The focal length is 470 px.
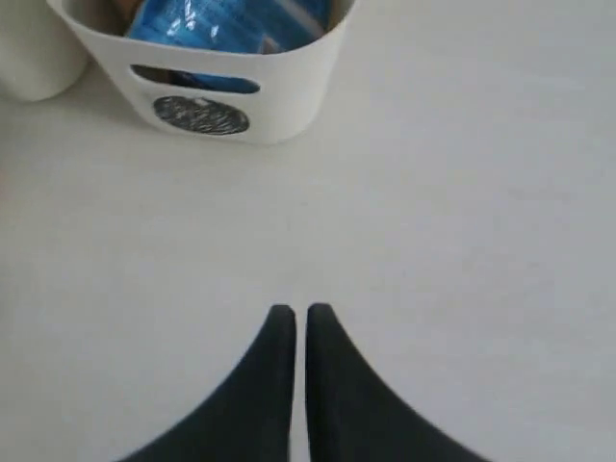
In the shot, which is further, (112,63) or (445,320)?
(445,320)

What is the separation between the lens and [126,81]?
0.298 metres

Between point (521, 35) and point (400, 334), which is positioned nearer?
point (400, 334)

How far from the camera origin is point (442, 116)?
0.400 meters

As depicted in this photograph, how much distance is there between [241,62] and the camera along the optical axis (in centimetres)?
24.7

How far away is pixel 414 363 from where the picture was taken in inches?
13.62

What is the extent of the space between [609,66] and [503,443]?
324 millimetres

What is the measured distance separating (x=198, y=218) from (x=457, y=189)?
0.208 meters

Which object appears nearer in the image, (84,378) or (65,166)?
(84,378)

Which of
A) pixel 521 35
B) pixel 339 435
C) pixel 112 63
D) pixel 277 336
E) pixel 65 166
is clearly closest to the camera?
pixel 339 435

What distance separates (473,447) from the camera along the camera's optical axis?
13.04 inches

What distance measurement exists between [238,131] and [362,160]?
104mm

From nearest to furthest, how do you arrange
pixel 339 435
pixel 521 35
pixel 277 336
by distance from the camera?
1. pixel 339 435
2. pixel 277 336
3. pixel 521 35

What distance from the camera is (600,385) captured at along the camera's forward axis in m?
0.345

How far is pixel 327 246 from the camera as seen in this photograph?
1.209 feet

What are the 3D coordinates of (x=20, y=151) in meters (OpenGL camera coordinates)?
(-0.229, 0.048, -0.383)

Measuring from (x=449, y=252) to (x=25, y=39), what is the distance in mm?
332

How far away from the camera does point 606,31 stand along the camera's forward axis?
425mm

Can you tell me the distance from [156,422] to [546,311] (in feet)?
0.962

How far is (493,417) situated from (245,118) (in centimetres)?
27.2

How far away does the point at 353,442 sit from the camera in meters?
0.063

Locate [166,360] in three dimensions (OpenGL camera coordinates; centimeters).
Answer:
(-10.0, -10.7, -34.3)

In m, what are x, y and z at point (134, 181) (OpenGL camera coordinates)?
(-0.137, 0.024, -0.379)
